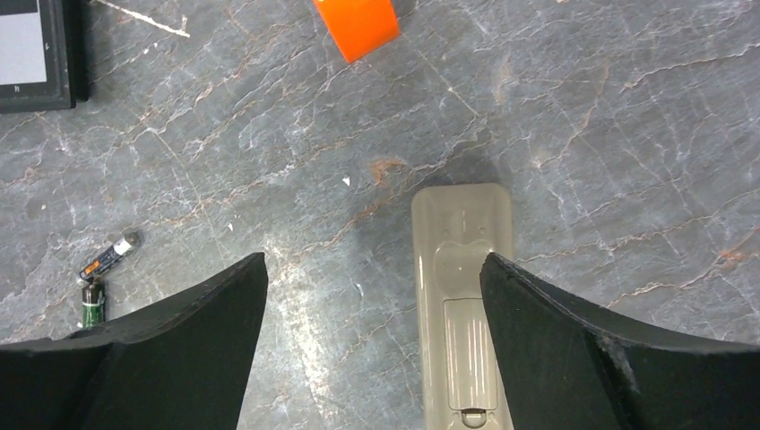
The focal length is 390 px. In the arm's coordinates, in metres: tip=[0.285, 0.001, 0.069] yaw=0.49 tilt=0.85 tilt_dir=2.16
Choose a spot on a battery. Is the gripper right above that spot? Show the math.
Battery: at (125, 245)
Spot straight below the gripper: (388, 242)
Gap right in the picture ≈ -0.150 m
Gap up in the picture ≈ -0.004 m
Picture right, in the arm's axes = (cos(yaw), sin(yaw)) = (cos(0.49), sin(0.49)) = (0.882, 0.471)
Picture up, in the arm's axes = (-sin(yaw), cos(yaw)) = (-0.471, 0.882)
Move = gap right · picture right + gap up · picture up = -0.150 · (0.882, 0.471) + (-0.004) · (-0.471, 0.882) = (-0.130, -0.074) m
Target = tip + move = (0.285, 0.001) + (-0.130, -0.074) = (0.155, -0.073) m
Length of the move = √((-0.130)² + (-0.074)²) = 0.150 m
Lined up (within 0.02 m)? 0.150 ≥ 0.02, so no
